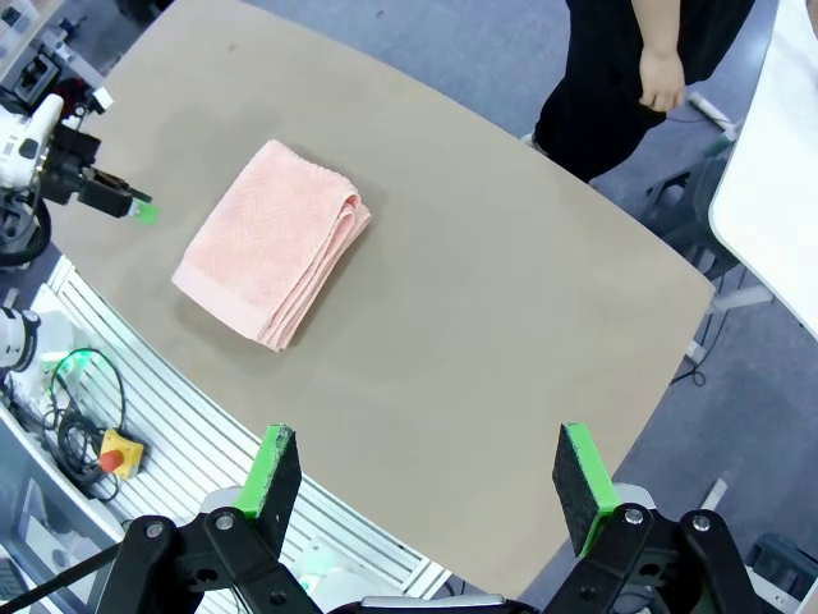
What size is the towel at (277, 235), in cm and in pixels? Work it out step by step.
Physical size ≈ 25.2 cm
Edges: (221, 320), (322, 167)
Size in pixels = √((322 − 221)² + (320 − 167)²) = 183 px
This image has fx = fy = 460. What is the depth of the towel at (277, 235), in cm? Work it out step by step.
Distance = focal length × physical size / size in pixels = 460 × 25.2 / 183 = 63.3 cm
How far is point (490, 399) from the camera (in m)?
0.644
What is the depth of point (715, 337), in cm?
150.6
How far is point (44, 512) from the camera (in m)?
0.725
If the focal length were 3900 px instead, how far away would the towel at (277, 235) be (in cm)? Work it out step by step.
Distance = focal length × physical size / size in pixels = 3900 × 25.2 / 183 = 537.0 cm
